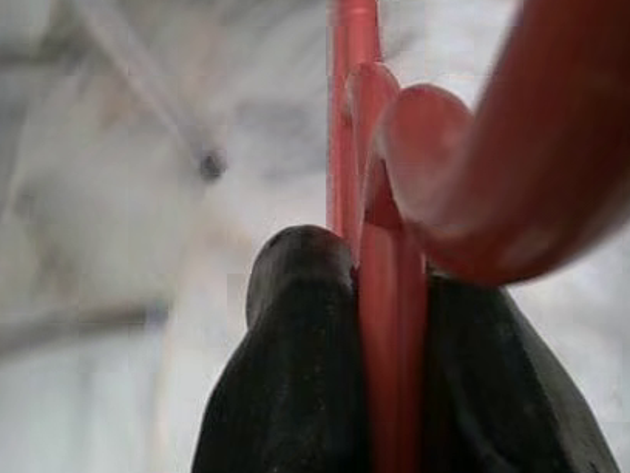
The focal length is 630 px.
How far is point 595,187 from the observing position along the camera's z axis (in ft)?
0.204

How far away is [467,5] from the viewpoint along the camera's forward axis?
2.762 ft

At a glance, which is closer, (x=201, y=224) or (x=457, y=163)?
(x=457, y=163)

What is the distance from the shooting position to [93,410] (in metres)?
0.833

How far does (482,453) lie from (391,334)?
0.016m

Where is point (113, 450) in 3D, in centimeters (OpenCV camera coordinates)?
(-25.5, 27.0, 81.4)

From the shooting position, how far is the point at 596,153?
60mm

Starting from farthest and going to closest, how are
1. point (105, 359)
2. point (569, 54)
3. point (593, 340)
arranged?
point (105, 359)
point (593, 340)
point (569, 54)

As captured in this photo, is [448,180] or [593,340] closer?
[448,180]

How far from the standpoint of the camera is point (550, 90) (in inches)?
2.34

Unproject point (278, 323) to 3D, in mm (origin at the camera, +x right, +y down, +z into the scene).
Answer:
(-4, 9, 67)

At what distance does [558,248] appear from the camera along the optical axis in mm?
68

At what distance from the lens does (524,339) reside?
0.068m

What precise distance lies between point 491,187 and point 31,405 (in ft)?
2.994

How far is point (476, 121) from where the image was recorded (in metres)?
0.069

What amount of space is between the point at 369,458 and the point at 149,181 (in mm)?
868

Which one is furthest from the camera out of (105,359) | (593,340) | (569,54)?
(105,359)

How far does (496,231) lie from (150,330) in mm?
815

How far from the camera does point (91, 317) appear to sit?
0.862m

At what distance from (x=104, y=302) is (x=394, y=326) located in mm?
848

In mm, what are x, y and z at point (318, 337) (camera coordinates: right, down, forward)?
(0, 10, 65)

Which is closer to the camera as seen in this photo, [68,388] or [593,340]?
[593,340]
